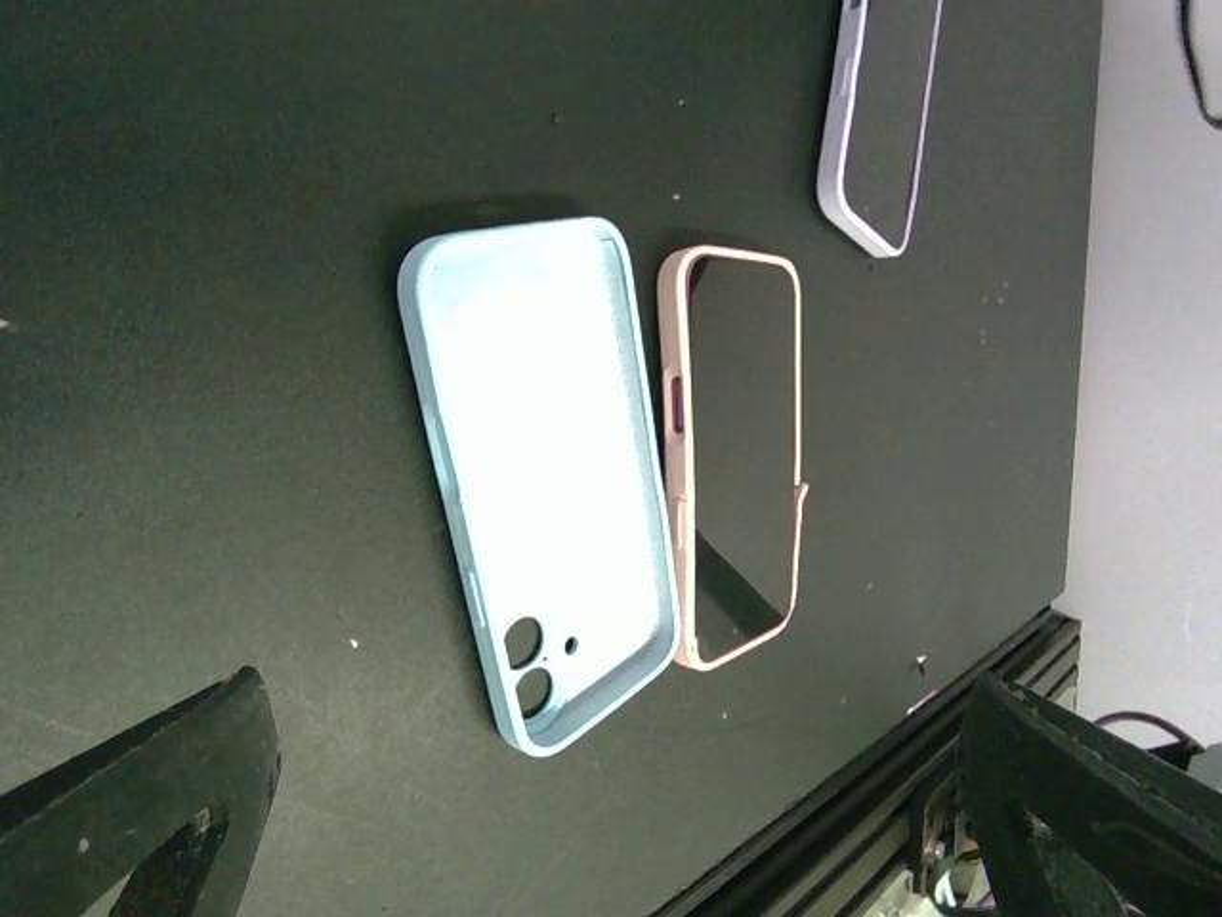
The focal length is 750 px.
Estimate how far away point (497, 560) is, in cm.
21.3
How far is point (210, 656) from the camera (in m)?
0.163
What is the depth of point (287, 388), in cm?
17.0
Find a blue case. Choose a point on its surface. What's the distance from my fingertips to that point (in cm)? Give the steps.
Where the fingertips would meet: pixel (617, 724), depth ≈ 9.6 cm
Blue case: pixel (545, 478), depth ≈ 22.4 cm
Forward = object depth - fingertip depth = 22.4 - 9.6 = 12.8 cm
Right of the fingertips ≈ -2.1 cm
Down from the fingertips ≈ -2.9 cm
Total distance = √(forward² + right² + down²) = √(12.8² + (-2.1)² + (-2.9)²) = 13.3 cm
